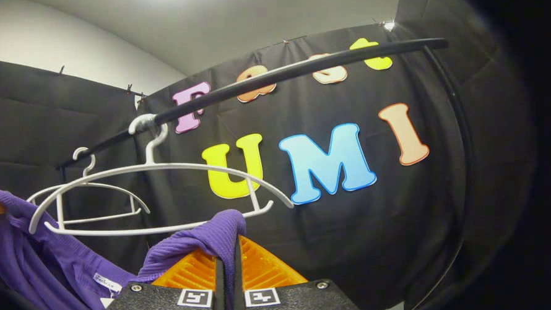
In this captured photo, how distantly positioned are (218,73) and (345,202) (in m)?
1.037

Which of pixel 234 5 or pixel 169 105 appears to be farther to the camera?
pixel 234 5

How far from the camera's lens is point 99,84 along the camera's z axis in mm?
877

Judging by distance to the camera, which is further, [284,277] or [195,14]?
[195,14]

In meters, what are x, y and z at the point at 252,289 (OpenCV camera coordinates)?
(-0.006, 0.072, 0.073)

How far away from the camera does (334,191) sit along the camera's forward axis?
2.553ft

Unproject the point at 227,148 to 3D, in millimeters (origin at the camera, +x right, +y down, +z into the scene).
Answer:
(-234, -34, 948)

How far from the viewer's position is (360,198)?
0.749 meters

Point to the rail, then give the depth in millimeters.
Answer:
[264,80], 212 millimeters

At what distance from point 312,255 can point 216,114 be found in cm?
91.0

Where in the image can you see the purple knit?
[41,265]

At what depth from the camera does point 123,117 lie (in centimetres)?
104.3

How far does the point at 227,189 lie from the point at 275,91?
587 millimetres

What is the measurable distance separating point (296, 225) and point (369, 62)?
931 millimetres

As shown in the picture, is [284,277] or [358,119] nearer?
[284,277]

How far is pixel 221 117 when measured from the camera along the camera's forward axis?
3.248ft

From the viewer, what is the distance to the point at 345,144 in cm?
80.5

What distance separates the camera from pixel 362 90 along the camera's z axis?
823 mm

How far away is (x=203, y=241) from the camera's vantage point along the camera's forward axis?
10.4 centimetres
